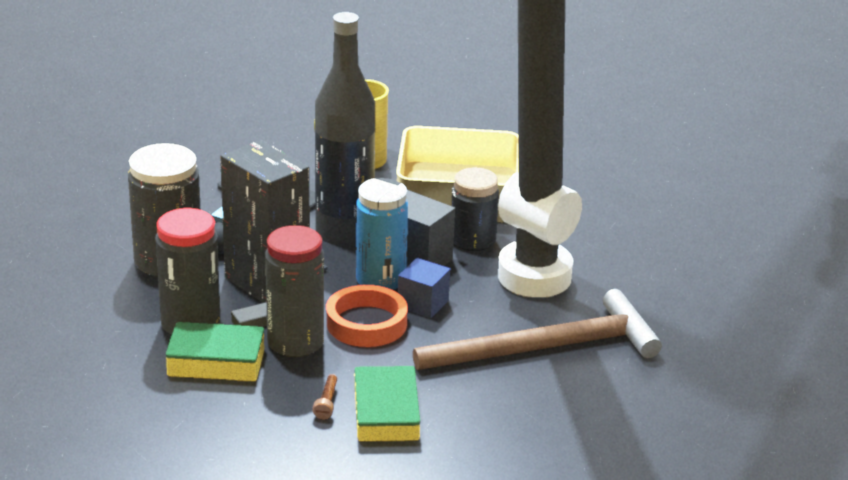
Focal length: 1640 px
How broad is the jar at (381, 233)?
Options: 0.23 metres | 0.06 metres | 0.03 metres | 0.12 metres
0.06 metres

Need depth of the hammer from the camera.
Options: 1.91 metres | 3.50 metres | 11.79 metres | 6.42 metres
1.91 metres

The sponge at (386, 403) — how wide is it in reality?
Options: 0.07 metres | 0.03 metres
0.07 metres

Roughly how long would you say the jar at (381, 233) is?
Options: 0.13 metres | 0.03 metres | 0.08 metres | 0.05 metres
0.13 metres

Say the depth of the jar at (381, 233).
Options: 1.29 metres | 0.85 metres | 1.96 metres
1.96 metres

